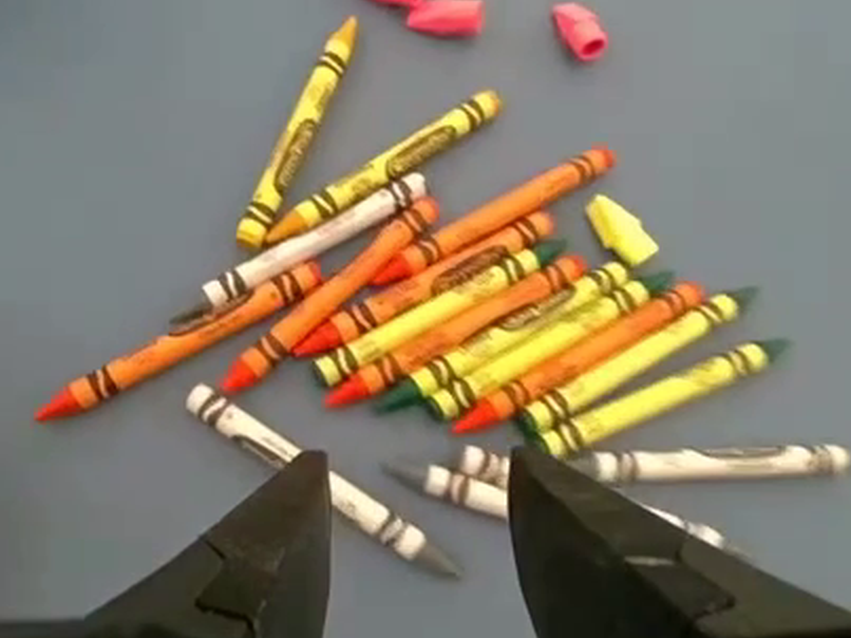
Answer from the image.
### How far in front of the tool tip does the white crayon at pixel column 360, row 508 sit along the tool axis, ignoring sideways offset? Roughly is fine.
0.07m.

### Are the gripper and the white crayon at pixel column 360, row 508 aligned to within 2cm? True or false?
False.

